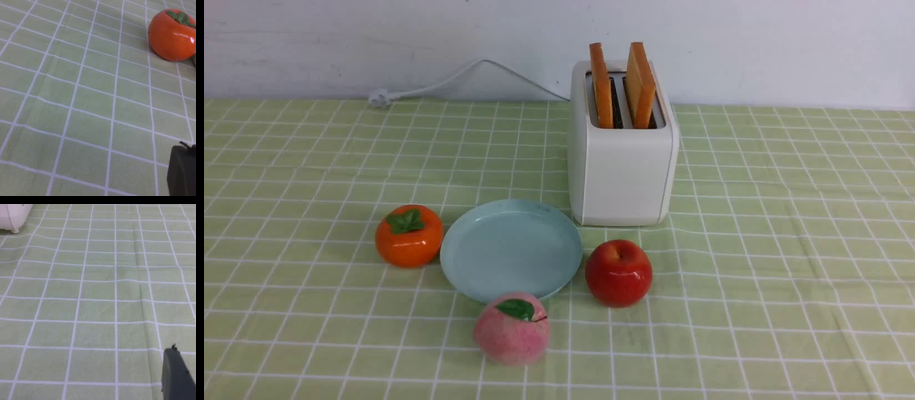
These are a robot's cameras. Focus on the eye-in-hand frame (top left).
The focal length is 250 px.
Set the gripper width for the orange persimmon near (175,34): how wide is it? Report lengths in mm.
Approx. 79mm
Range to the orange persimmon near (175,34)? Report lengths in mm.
Approx. 338mm
